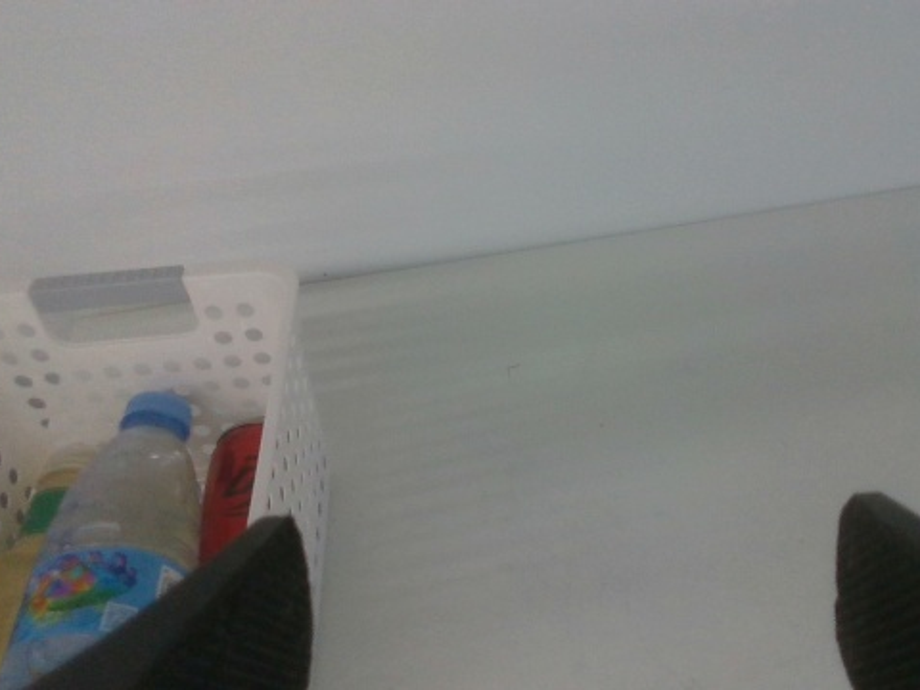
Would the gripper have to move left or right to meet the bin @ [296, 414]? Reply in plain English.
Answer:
To bring the tool in line with the bin @ [296, 414], nudge it left.
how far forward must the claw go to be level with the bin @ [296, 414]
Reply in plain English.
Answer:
Only counting the approach direction, the bin @ [296, 414] is forward of the fingertip plane by 25.1 cm.
